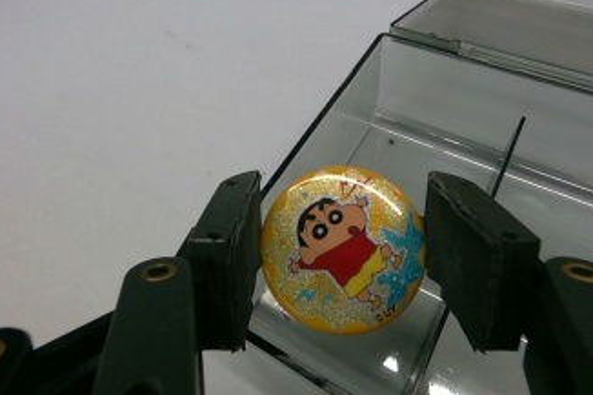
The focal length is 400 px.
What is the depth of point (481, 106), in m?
0.158
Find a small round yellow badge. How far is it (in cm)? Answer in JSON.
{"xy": [342, 239], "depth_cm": 9.0}
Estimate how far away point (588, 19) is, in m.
0.213
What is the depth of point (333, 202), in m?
0.093
